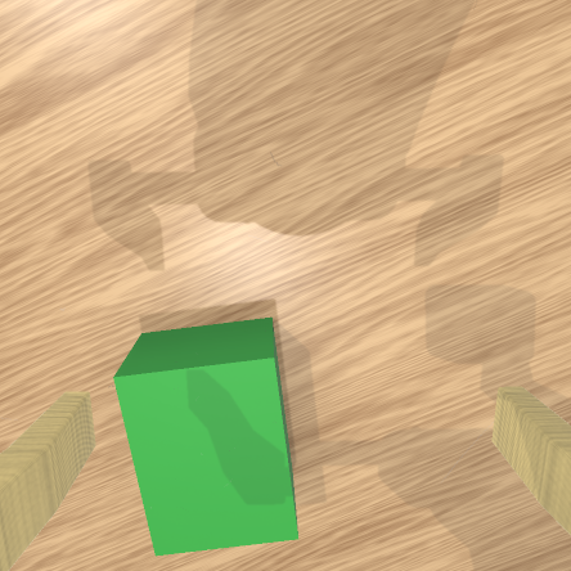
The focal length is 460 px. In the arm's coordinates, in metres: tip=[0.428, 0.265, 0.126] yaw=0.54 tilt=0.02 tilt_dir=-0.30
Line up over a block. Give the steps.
Block: at (208, 436)
Spot straight below the gripper: (280, 297)
Error right in the picture ≈ -0.027 m
Error up in the picture ≈ -0.040 m
Picture right, in the arm's axes = (cos(yaw), sin(yaw)) = (cos(0.54), sin(0.54)) = (0.858, 0.514)
Picture up, in the arm's axes = (-sin(yaw), cos(yaw)) = (-0.514, 0.858)
Move = error right * picture right + error up * picture up = -0.027 * (0.858, 0.514) + (-0.040) * (-0.514, 0.858) = (-0.003, -0.048) m
Goal = tip + move = (0.428, 0.265) + (-0.003, -0.048) = (0.425, 0.217) m
Length of the move = sqrt((-0.003)^2 + (-0.048)^2) = 0.048 m
Lined up before the move (within 0.02 m)? 0.048 >= 0.02, so no
